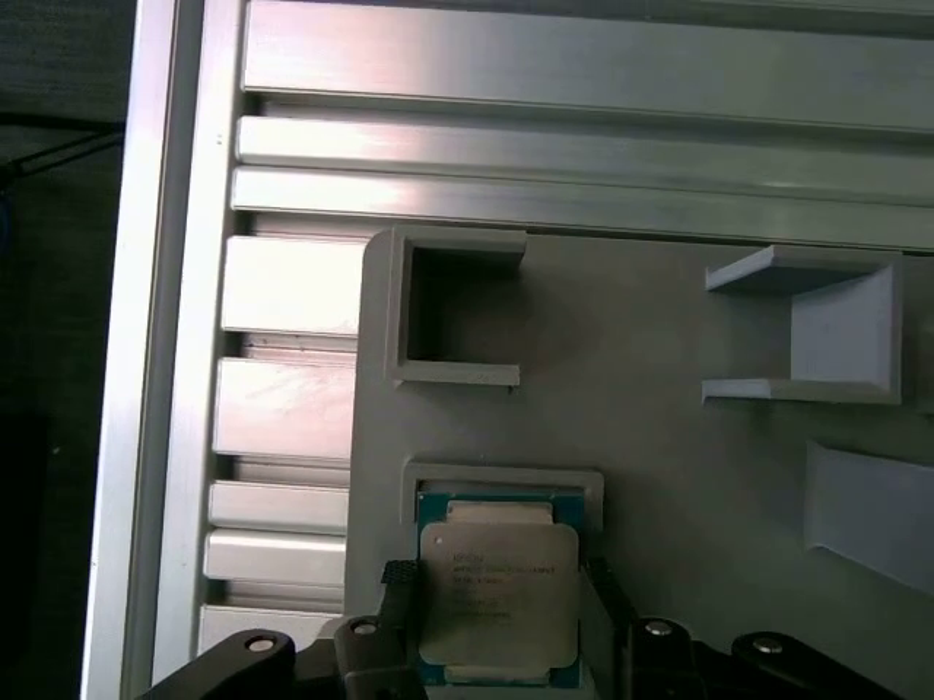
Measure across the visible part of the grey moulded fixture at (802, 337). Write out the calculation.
Actual span ≈ 3.8 cm
Opposite edges: (801, 400), (805, 247)
Span in the image = √((805 − 801)² + (400 − 247)²) = 153 px
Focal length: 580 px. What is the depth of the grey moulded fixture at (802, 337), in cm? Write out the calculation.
Depth = focal length × actual span ÷ span in the image = 580 × 3.8 ÷ 153 = 14.4 cm
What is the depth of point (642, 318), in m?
0.180
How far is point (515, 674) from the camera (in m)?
0.152
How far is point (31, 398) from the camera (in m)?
1.030
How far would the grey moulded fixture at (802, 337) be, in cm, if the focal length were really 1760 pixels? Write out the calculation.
Depth = focal length × actual span ÷ span in the image = 1760 × 3.8 ÷ 153 = 43.7 cm
